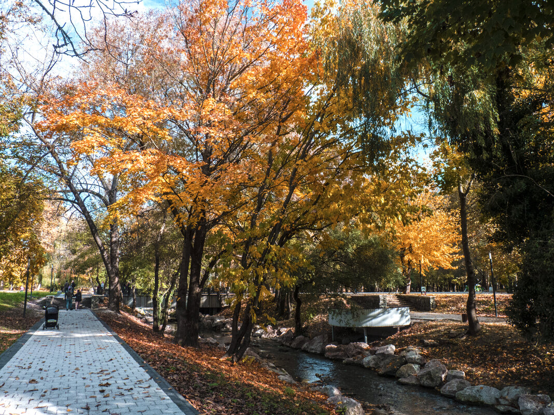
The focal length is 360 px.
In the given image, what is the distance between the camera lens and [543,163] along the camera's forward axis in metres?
9.64

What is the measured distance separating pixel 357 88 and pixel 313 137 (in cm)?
212

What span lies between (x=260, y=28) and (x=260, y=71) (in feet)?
4.59

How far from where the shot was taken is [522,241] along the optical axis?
10359 millimetres

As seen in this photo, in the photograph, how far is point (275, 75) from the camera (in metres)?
10.1

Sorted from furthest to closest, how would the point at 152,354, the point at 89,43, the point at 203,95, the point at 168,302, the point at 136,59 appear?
1. the point at 168,302
2. the point at 136,59
3. the point at 203,95
4. the point at 152,354
5. the point at 89,43

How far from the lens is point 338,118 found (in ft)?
31.1

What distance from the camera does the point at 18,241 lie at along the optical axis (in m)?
16.2

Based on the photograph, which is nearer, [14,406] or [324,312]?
[14,406]

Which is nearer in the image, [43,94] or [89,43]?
[89,43]

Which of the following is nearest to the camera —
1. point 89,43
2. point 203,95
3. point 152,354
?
point 89,43

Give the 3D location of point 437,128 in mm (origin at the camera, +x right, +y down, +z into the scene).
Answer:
(3757, -1845, 8523)

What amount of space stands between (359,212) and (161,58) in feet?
28.4

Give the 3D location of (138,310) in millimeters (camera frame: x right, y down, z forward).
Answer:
(-11697, 8658, 30703)

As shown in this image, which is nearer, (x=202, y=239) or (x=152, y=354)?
(x=152, y=354)

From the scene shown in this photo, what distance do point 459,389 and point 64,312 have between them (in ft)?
69.2

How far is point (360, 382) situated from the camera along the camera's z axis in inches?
497

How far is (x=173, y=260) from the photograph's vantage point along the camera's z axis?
1933cm

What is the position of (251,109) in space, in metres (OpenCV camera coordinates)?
(-0.78, -3.01, 11.11)

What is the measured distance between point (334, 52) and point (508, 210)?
6.56m

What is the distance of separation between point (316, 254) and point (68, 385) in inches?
557

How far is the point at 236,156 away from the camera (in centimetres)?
1216

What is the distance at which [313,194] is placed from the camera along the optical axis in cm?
970
